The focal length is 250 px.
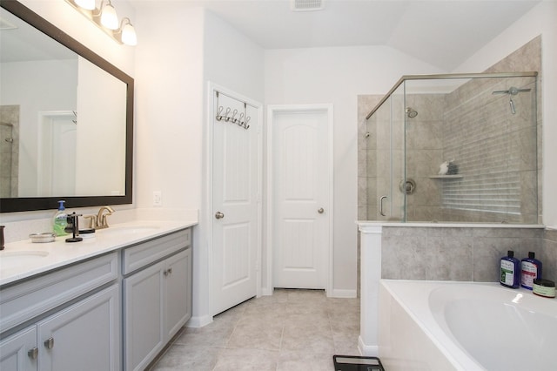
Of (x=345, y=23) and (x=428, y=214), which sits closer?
(x=428, y=214)

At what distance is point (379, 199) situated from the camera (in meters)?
2.47

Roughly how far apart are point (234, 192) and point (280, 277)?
1239 millimetres

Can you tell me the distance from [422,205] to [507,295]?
0.71 meters

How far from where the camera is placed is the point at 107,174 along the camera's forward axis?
6.40ft

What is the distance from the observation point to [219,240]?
238 cm

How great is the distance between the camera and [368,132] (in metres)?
2.80

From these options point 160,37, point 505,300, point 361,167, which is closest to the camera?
point 505,300

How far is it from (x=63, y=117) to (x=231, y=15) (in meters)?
1.68

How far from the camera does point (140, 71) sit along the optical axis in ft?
7.45

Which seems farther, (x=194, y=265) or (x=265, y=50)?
(x=265, y=50)

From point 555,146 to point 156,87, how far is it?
298cm

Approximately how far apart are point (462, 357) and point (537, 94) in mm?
1815

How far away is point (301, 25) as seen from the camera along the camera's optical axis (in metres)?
2.54

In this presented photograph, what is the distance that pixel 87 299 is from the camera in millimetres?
1129

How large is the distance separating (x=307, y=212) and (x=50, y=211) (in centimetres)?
228

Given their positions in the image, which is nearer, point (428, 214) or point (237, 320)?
point (428, 214)

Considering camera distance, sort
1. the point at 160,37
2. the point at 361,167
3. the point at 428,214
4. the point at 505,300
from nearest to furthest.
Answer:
1. the point at 505,300
2. the point at 428,214
3. the point at 160,37
4. the point at 361,167

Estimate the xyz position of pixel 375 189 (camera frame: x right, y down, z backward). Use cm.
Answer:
(101, 4, -264)

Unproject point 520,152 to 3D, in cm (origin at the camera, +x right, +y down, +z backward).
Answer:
(170, -23, -179)

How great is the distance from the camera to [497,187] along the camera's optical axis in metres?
1.88

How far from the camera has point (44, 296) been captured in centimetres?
94
